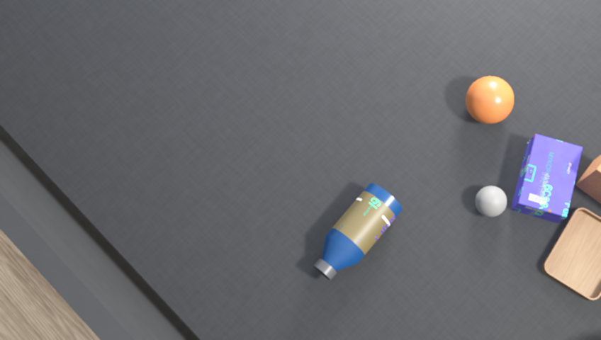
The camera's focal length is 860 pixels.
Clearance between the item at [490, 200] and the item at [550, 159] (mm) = 11
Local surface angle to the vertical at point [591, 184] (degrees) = 0
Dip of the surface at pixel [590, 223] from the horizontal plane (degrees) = 0
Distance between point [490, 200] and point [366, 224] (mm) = 175
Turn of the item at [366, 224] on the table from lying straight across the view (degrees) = 50
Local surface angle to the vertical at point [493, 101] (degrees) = 67
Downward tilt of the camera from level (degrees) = 76
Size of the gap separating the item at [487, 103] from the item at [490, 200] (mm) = 89
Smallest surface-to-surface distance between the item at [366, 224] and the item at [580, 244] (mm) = 208
